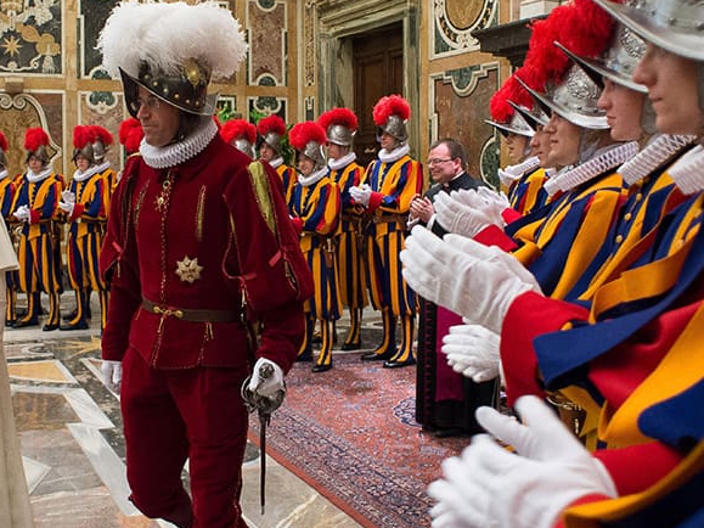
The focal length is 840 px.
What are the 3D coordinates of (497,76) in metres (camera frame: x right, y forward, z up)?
(1.52, 8.72, 1.96)

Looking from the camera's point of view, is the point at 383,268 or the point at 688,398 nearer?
the point at 688,398

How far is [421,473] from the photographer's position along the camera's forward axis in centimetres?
454

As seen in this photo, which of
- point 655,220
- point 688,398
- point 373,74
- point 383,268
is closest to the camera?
point 688,398

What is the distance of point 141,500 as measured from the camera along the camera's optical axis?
118 inches

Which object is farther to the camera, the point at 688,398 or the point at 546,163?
the point at 546,163

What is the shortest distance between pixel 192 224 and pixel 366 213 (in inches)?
194

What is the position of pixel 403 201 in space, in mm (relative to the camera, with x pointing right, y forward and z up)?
(454, 7459, 557)

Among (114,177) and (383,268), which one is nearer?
(383,268)

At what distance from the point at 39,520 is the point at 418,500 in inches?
69.9

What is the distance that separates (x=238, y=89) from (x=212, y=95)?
10372mm

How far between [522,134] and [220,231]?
3.00 meters

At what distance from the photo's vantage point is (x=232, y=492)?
2.82 metres

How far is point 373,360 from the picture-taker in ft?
25.0

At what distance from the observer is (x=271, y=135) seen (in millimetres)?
8748

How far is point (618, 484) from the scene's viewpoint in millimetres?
1090

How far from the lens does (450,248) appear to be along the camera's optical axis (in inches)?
70.9

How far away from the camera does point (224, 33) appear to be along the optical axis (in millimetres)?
2968

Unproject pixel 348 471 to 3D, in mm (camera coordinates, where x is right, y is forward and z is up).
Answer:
(-19, 4563, -1111)

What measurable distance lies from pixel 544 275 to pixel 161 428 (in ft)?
4.77

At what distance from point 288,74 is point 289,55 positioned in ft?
1.00

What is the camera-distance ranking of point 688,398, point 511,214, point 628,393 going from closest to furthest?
1. point 688,398
2. point 628,393
3. point 511,214

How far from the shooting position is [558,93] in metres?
2.98
